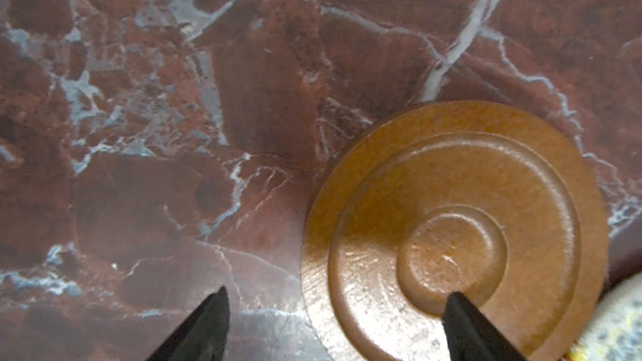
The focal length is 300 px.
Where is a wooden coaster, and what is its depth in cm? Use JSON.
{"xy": [458, 202], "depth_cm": 10.5}
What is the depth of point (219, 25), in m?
0.102
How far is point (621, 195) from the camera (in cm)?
11.7
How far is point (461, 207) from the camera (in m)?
0.106
